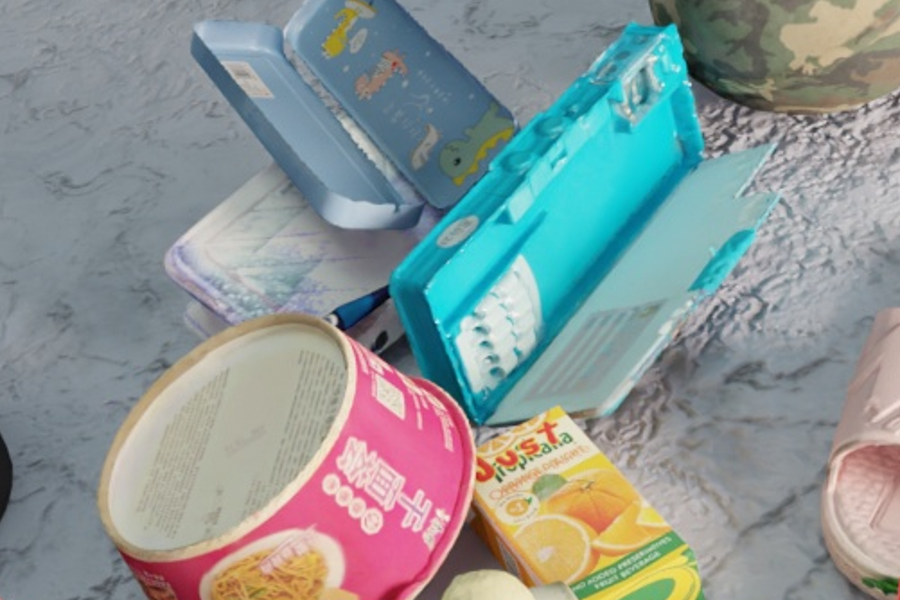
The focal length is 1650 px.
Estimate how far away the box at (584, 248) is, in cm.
81.5
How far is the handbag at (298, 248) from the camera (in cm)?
90.3
